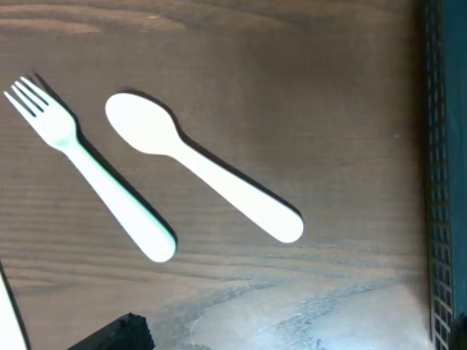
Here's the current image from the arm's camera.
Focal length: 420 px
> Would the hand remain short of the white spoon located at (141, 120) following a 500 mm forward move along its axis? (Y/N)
N.
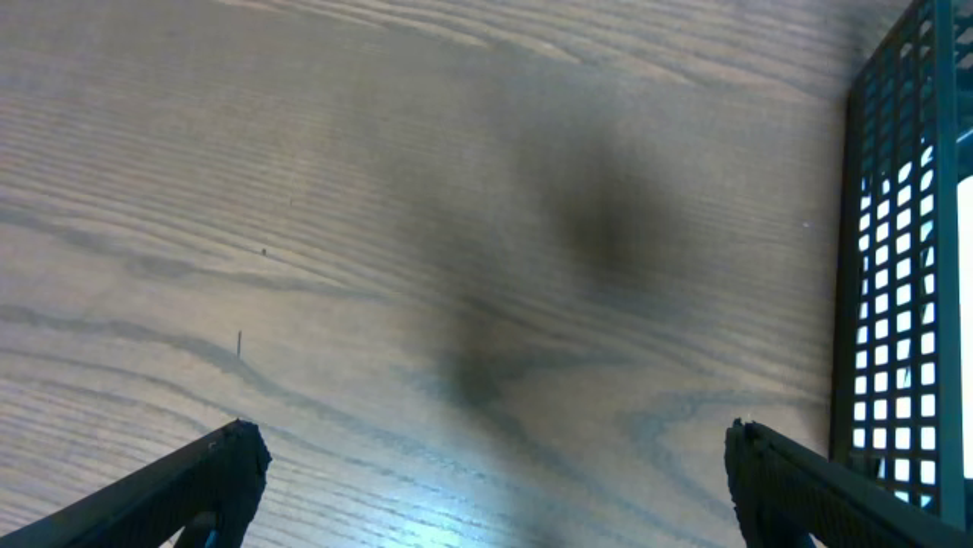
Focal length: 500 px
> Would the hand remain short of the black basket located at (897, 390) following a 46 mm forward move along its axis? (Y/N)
Y.
